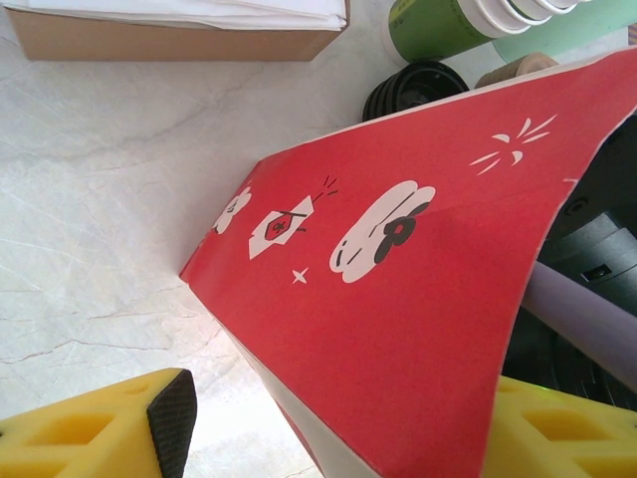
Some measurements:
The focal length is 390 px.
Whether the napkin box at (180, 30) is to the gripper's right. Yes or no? No.
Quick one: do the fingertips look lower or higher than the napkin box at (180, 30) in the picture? The fingertips are lower in the picture.
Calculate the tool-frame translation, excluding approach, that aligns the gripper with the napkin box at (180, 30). The gripper should go 8.0 centimetres left and 8.4 centimetres up.
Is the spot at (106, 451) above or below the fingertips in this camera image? In the camera image, the spot at (106, 451) is below the fingertips.
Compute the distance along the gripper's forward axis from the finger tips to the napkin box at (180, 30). I'd say 19.8 centimetres.
